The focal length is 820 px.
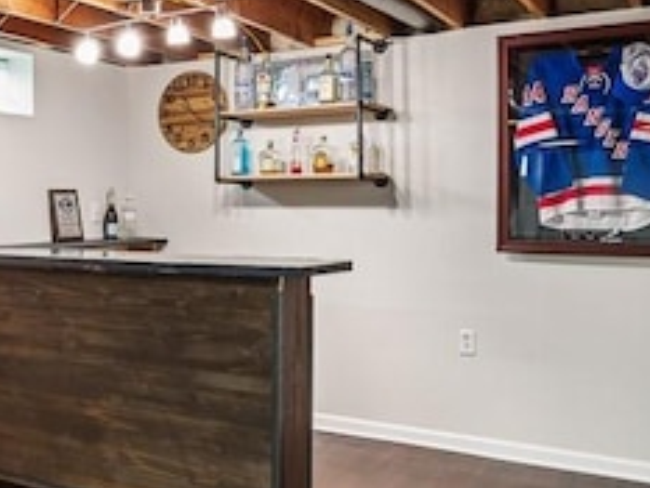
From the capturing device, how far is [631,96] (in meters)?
4.12

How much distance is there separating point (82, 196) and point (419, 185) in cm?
212

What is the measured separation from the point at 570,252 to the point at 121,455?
7.79ft

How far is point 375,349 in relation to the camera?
4.76 m

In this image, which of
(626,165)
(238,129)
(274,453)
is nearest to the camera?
(274,453)

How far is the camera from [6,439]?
390cm

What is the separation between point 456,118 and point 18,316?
98.1 inches

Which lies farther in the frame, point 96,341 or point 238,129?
point 238,129

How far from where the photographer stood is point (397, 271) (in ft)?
15.4

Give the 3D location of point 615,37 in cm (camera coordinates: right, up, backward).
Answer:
(137, 100, -411)

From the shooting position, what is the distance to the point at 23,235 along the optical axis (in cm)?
467

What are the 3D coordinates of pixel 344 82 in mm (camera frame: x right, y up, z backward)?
(91, 922, -4651)

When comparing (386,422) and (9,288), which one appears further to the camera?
(386,422)

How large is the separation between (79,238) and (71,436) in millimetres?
1585

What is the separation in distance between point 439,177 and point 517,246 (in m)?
0.55

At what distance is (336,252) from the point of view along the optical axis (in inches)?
191

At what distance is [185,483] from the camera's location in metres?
3.46

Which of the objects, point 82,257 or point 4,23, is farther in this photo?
point 4,23

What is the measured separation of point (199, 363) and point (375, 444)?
64.4 inches

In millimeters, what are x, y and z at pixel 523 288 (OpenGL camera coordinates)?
(981, -213, -4418)

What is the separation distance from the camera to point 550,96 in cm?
424

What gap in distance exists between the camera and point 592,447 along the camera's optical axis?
4.34m

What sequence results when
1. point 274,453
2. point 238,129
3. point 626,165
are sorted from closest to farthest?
1. point 274,453
2. point 626,165
3. point 238,129
